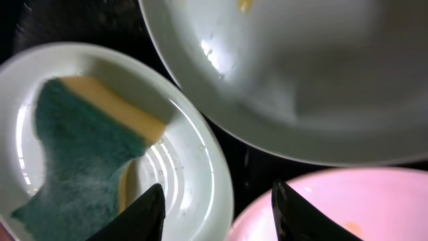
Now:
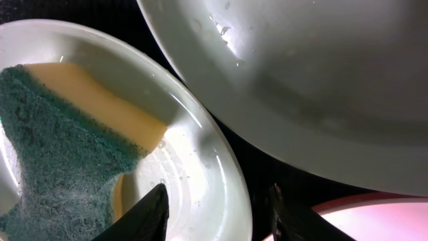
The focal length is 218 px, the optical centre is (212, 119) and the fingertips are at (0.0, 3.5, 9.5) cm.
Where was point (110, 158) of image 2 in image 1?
[124, 147]
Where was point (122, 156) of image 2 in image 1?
[134, 145]
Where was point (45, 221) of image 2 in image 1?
[64, 206]
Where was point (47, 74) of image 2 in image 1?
[75, 84]
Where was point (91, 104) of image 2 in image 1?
[108, 107]
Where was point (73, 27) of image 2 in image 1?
[96, 48]
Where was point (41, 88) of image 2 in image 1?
[73, 94]
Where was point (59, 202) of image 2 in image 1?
[77, 188]
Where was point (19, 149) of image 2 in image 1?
[50, 143]
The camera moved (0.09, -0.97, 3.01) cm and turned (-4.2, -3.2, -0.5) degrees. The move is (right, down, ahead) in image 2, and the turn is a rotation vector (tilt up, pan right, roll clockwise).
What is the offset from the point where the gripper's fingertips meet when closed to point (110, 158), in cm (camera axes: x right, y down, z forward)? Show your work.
Same point in image 1: (124, 147)
Lens distortion: small
With the camera's turn undone = (124, 147) rotated by (4.2, 3.2, 0.5) degrees = (138, 130)
Parallax in x = 138 - 110 = 28 px
Pixels from centre = 138 - 212 = -74 px
Depth = (focal length * move right - pixels from centre * move ahead) / parallax = (218 * 0.09 - (-74) * 3.01) / 28 = (19.62 - (-222.74)) / 28 = 242.36 / 28 = 8.7 cm
Right of the camera = (x - centre x) * depth / focal length = (110 - 212) * 8.7 / 218 = -4.1 cm
Down from the camera = (y - centre y) * depth / focal length = (158 - 119) * 8.7 / 218 = 1.6 cm
From the fingertips = (right, down, depth) - fingertips = (-4.1, 1.6, 8.7) - (0.0, 3.5, 9.5) = (-4.1, -1.9, -0.8) cm
Would the fingertips close on that exact spot? no
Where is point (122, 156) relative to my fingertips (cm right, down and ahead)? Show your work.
Same point in image 1: (134, 145)
Lens distortion: small
With the camera's turn undone = (134, 145) rotated by (4.2, 3.2, 0.5) degrees = (148, 128)
Parallax in y = 128 - 156 = -28 px
Pixels from centre = 128 - 119 = 9 px
Depth = (focal length * move down - pixels from centre * move ahead) / parallax = (218 * (-0.97) - 9 * 3.01) / (-28) = (-211.46 - 27.09) / (-28) = -238.55 / (-28) = 8.5 cm
Right of the camera = (x - centre x) * depth / focal length = (122 - 212) * 8.5 / 218 = -3.5 cm
Down from the camera = (y - centre y) * depth / focal length = (156 - 119) * 8.5 / 218 = 1.4 cm
From the fingertips = (right, down, depth) - fingertips = (-3.5, 1.4, 8.5) - (0.0, 3.5, 9.5) = (-3.5, -2.1, -1.0) cm
Would the fingertips close on that exact spot? no
